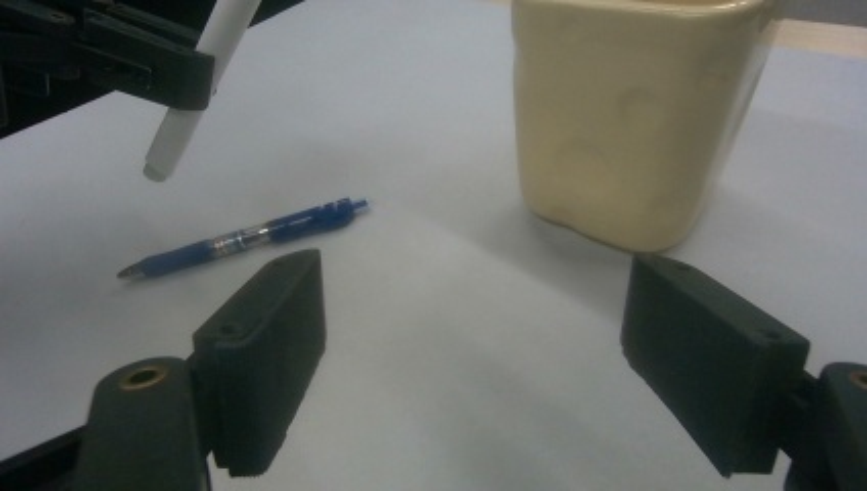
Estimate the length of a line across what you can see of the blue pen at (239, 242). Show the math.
True size ≈ 14.5 cm
Edge pixels: (120, 276), (367, 206)
Size in pixels = √((367 - 120)² + (276 - 206)²) = 257 px
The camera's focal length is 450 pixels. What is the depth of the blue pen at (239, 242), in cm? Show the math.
Depth = focal length · true size / size in pixels = 450 · 14.5 / 257 = 25.4 cm
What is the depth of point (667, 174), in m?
0.169
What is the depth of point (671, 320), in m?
0.084
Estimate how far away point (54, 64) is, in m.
0.152
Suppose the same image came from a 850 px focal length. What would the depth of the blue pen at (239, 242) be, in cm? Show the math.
Depth = focal length · true size / size in pixels = 850 · 14.5 / 257 = 48.0 cm
